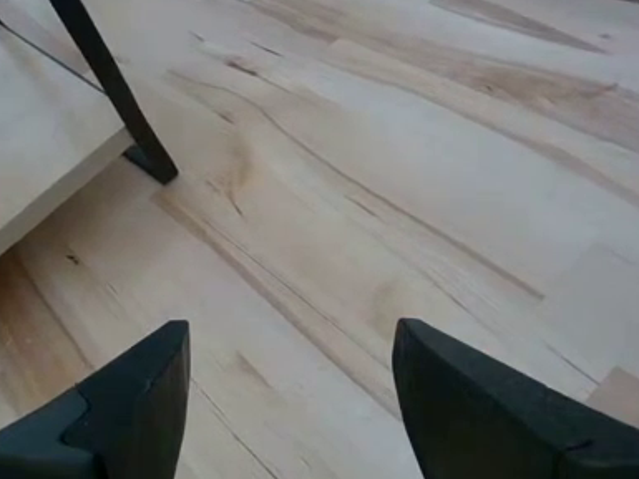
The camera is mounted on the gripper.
From the camera's viewpoint, is point (495, 194) closer in than point (452, 357)? True or false?
false

What's the depth of point (369, 153) in this frame (cm)? A rough figure will do.
27 centimeters

Compare the depth of point (455, 403) and point (307, 188); which is closer to the camera?
point (455, 403)

Depth to point (492, 161), please. Report lengths in cm. A rough figure will do.
26 centimeters

Distance of point (307, 188) relative to point (455, 403) (cm)? A rough figure will do.
19 centimeters

how far away is point (492, 161) from point (495, 194)
Report lengths in cm. A rough figure will do.
2 centimeters

i need the depth for point (218, 372)
Report lengths in cm. A rough figure will do.
22 centimeters

